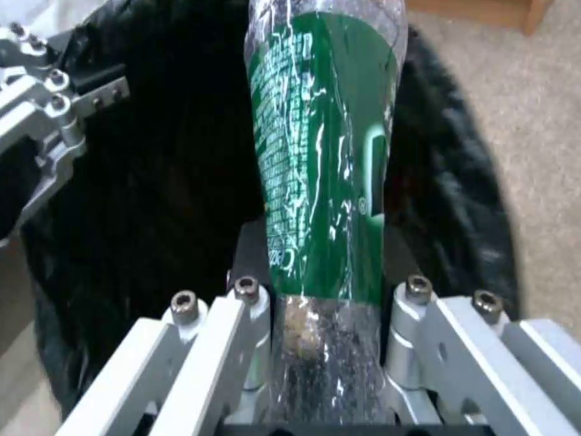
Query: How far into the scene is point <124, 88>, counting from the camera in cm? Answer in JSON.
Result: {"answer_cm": 17.3}
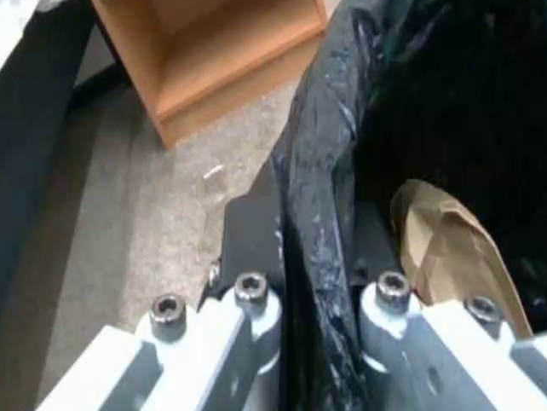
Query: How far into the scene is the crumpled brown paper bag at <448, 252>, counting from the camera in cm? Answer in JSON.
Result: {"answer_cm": 20.5}
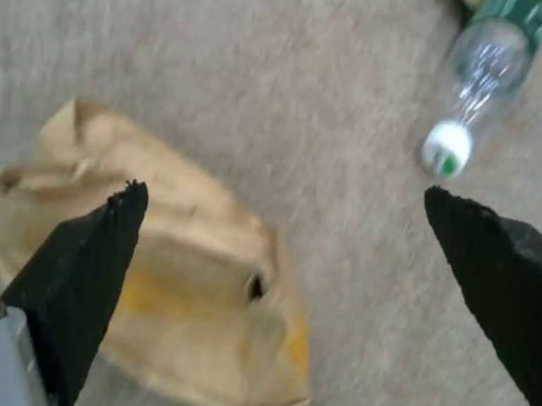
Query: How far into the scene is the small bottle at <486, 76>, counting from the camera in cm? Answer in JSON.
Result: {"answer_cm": 28.1}
